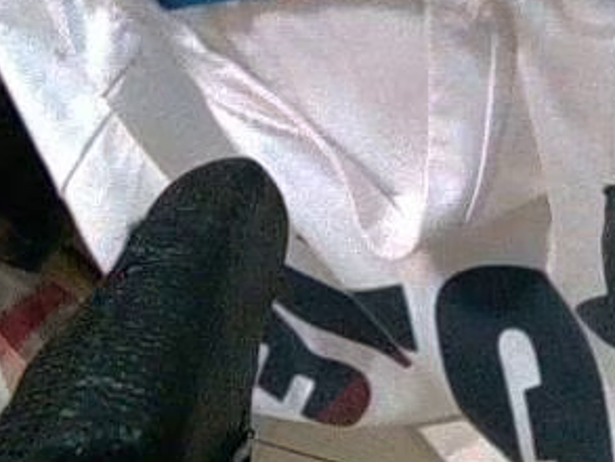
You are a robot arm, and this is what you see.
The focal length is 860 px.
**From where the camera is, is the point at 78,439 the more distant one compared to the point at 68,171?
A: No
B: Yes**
A: No

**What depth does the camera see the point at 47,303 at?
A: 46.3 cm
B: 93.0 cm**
A: 46.3 cm

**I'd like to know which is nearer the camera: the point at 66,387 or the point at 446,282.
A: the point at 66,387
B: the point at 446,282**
A: the point at 66,387

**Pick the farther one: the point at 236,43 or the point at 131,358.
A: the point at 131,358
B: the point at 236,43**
B: the point at 236,43

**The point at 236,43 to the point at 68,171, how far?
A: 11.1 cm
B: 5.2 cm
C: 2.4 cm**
A: 11.1 cm

